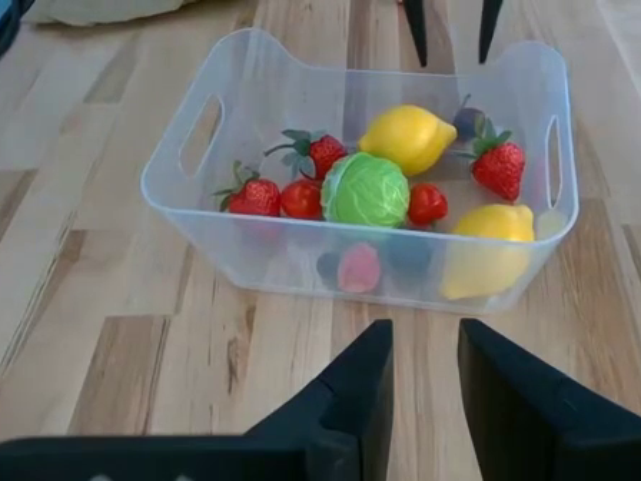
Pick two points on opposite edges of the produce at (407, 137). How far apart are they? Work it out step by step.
Actual size ~ 4.7 cm
Edge pixels: (374, 119), (439, 155)
Size in the image = sqrt((439 - 374)**2 + (155 - 119)**2) = 74 px
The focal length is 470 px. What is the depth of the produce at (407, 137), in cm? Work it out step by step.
Depth = focal length * actual size / size in the image = 470 * 4.7 / 74 = 29.9 cm
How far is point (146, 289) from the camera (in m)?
0.275
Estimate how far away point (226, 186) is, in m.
0.300
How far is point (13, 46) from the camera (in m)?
0.415
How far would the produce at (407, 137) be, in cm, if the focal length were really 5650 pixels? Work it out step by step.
Depth = focal length * actual size / size in the image = 5650 * 4.7 / 74 = 358.9 cm
